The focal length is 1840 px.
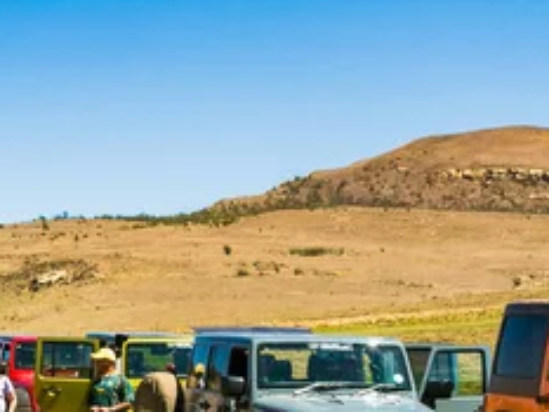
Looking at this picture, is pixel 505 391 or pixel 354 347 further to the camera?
pixel 354 347

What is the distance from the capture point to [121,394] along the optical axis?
20330 millimetres

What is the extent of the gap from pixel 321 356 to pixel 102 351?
9.88 feet

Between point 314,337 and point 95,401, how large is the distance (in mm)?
2991

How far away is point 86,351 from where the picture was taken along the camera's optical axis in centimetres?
2494

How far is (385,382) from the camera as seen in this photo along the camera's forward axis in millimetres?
18202

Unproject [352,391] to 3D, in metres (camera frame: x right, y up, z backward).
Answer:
(0.76, -1.82, -17.97)

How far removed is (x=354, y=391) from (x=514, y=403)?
3.74 m

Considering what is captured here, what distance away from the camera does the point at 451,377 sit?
21.0 metres

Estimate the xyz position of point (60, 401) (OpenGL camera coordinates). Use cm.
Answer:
(-274, -250, -2349)

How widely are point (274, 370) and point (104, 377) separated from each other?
9.10 ft

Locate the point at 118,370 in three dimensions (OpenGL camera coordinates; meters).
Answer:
(-1.82, -1.94, -21.57)

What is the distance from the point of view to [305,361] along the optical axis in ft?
60.1

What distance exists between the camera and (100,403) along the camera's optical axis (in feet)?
66.1

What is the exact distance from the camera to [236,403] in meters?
18.0

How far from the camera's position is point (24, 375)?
2744cm

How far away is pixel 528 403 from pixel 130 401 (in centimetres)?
780

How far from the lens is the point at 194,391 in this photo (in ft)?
63.3

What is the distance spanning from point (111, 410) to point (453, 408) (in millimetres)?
3765
